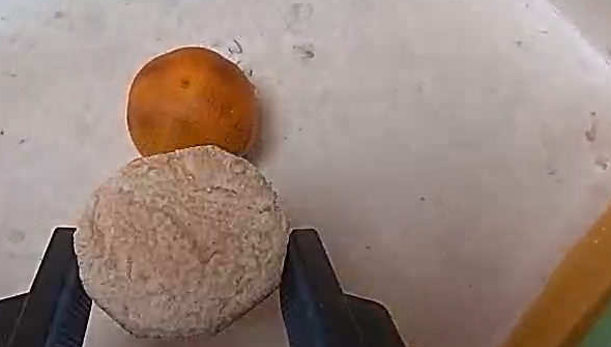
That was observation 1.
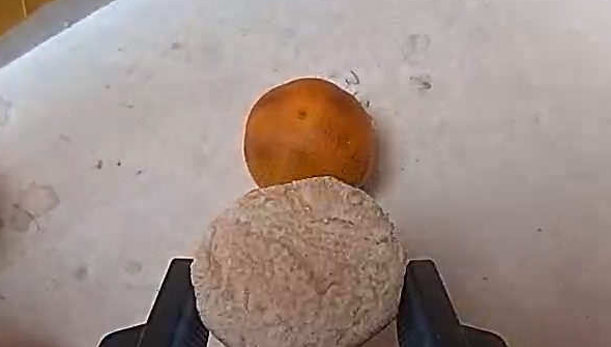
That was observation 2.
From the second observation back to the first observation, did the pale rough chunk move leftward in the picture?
yes

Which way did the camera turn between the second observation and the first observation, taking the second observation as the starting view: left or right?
right

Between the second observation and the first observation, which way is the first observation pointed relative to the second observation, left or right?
right

